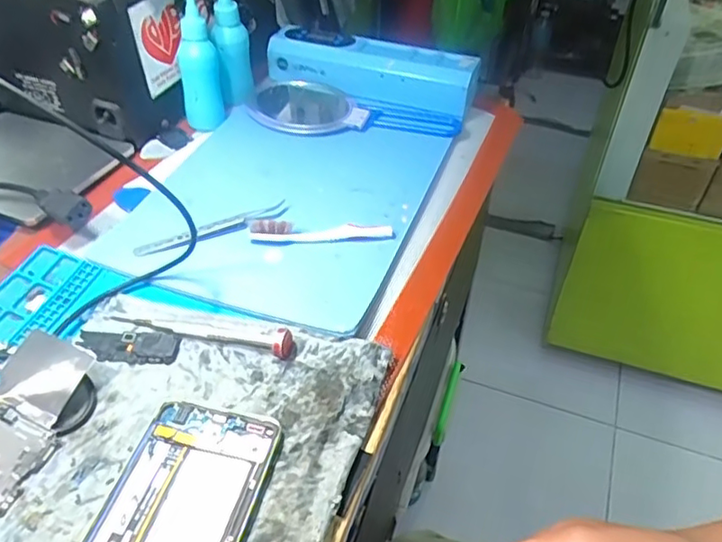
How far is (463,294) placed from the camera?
733 millimetres

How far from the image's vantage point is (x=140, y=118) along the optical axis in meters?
0.530

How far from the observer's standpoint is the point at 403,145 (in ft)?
1.824

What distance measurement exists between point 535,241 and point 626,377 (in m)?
0.518

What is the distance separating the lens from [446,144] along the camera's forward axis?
560 millimetres

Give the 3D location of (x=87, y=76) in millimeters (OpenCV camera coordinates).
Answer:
(-229, -163, 503)

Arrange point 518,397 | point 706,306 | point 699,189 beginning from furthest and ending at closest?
point 518,397 → point 706,306 → point 699,189

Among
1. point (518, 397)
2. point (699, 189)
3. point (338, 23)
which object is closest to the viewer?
point (338, 23)

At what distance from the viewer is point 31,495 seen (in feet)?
1.026

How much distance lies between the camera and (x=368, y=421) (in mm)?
350

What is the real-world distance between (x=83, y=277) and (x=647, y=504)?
4.489 ft

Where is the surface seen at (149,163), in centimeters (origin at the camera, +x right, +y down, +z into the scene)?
(-18.7, -9.5, 53.1)

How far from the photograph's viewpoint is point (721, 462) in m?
1.257

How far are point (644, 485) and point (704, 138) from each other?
0.787 m

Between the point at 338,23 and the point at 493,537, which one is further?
the point at 493,537

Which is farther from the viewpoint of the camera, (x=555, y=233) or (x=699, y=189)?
(x=555, y=233)

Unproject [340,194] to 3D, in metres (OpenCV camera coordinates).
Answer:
(-0.017, -0.063, 0.493)

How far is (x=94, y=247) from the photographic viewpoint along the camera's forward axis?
450 mm

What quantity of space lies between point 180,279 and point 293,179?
5.34 inches

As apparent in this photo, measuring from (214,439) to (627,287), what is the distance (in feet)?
3.429

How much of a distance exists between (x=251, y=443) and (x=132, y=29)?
0.350 meters

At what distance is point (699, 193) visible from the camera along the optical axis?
1063mm

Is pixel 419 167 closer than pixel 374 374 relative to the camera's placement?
No
